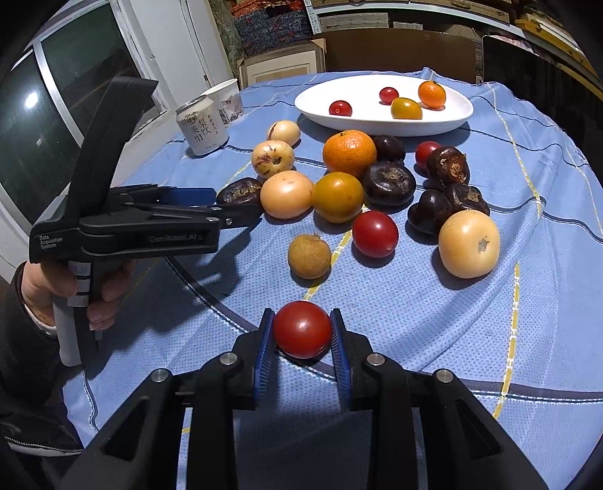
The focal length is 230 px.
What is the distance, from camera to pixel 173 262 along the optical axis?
7.55 inches

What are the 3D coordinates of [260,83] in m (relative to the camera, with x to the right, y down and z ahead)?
(-0.134, -0.550, 0.579)

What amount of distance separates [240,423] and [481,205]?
21.1 cm

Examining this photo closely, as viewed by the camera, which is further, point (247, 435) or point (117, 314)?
point (117, 314)

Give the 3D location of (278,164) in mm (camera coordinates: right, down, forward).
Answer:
(-23, -86, 204)

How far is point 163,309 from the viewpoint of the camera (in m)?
0.163

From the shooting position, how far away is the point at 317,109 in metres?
0.300

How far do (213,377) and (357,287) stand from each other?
3.95 inches

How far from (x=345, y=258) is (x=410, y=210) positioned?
56 mm

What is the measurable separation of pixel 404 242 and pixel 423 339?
69 millimetres

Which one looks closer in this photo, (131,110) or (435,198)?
(131,110)

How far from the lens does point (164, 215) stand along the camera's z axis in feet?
0.349

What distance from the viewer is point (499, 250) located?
0.103 meters

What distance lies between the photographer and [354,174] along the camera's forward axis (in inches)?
6.99

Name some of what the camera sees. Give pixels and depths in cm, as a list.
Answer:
- red cherry tomato (302, 330): 10.6 cm

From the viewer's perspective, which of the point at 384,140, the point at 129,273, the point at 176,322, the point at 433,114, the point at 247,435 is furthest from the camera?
the point at 433,114

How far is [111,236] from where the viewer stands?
8.4 cm

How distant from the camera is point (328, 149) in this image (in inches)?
7.00
